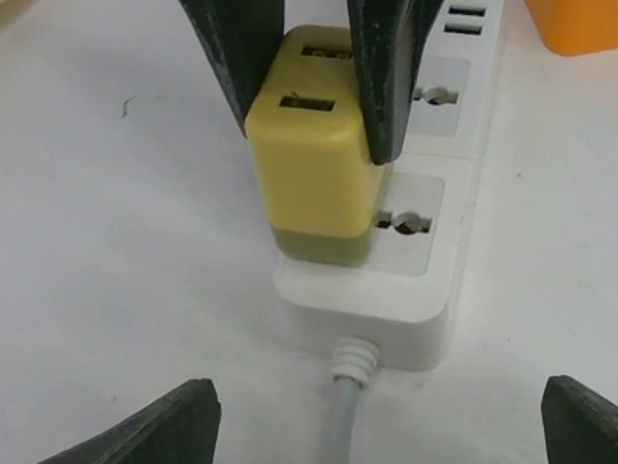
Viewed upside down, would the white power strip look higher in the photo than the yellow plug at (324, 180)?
yes
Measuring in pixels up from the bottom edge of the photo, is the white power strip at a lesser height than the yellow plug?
yes
